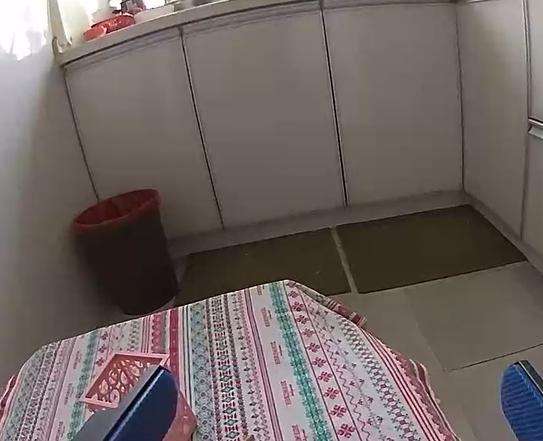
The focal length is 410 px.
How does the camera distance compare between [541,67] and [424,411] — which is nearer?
[424,411]

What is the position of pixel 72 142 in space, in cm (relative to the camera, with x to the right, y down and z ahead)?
(-62.6, -24.9, 114.1)

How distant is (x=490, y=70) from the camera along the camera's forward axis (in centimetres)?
90.6

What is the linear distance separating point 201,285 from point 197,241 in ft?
0.659

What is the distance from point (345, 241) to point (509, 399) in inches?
46.63

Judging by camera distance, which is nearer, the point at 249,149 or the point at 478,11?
the point at 478,11

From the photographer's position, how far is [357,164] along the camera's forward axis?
123.1 cm

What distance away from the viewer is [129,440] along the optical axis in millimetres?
84

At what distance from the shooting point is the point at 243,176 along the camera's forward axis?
1249 mm

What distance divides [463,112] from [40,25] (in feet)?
4.331

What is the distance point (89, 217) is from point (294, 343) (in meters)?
0.872

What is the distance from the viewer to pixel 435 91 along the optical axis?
1124 mm

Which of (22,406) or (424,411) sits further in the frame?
(22,406)

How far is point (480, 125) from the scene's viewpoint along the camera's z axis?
3.408ft

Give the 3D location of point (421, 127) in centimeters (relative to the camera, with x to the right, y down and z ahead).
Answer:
(45.4, -29.7, 117.5)

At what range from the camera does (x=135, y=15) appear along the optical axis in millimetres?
1248

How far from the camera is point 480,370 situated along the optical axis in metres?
0.676

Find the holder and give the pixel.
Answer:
[129, 388]
